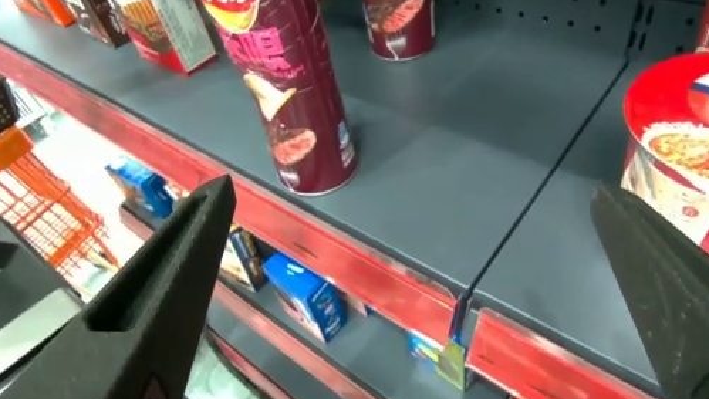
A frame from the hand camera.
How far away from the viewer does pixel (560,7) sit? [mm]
That's 421mm.

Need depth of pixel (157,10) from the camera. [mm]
Estimated at 468mm.

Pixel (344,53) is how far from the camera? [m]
Roughly 0.483m from the viewpoint.

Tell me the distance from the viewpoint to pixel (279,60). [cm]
About 27.0cm from the camera.

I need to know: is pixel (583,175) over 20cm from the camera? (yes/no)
yes

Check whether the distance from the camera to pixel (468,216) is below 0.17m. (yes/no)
no

